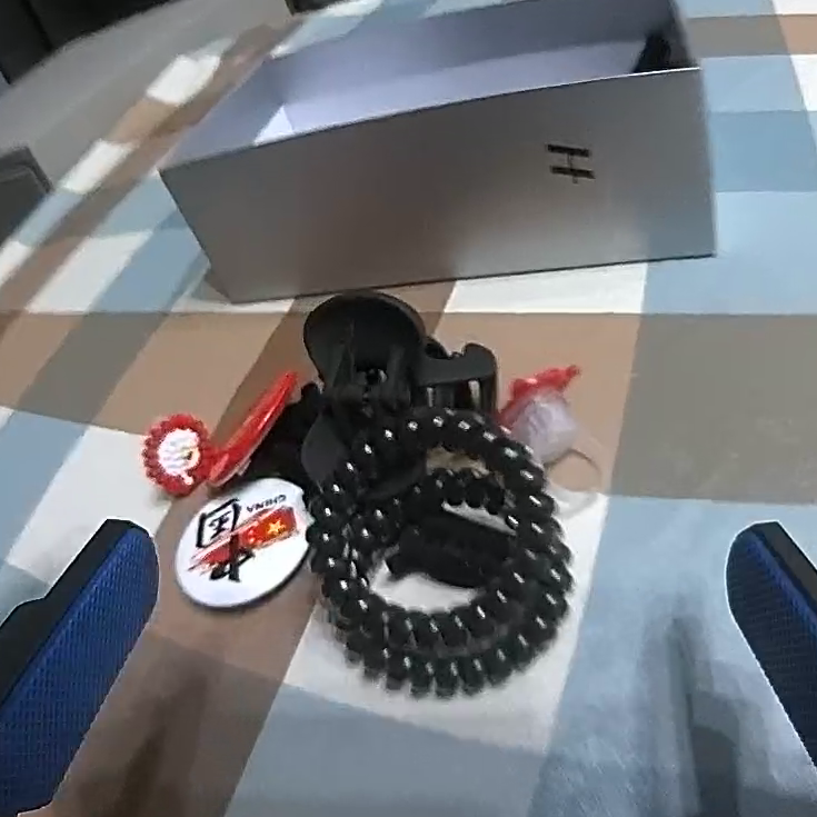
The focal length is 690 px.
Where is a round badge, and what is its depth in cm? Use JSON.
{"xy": [245, 540], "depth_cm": 17.0}
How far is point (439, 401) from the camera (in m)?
0.154
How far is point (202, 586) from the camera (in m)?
0.162
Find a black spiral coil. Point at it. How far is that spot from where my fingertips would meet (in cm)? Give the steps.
Where the fingertips would meet: at (452, 516), depth ≈ 12.9 cm
Black spiral coil: at (429, 651), depth ≈ 13.1 cm
Forward = object depth − fingertip depth = 13.1 − 12.9 = 0.2 cm
Right of the fingertips ≈ -0.5 cm
Down from the fingertips ≈ 3.1 cm
Distance = √(forward² + right² + down²) = √(0.2² + (-0.5)² + 3.1²) = 3.1 cm
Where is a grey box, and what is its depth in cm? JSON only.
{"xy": [528, 135], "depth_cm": 19.1}
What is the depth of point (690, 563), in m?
0.139
